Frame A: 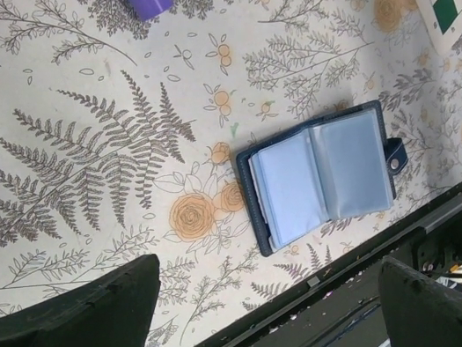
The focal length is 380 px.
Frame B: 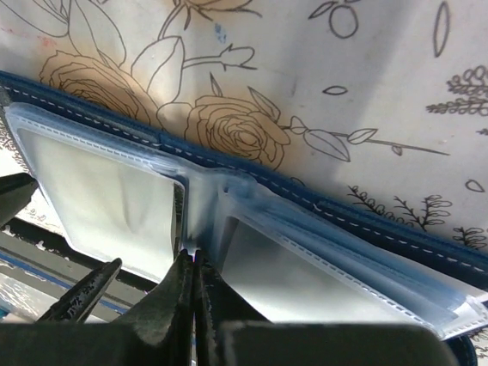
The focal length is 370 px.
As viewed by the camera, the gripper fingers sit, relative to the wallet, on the right.
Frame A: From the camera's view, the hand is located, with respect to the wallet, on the left.
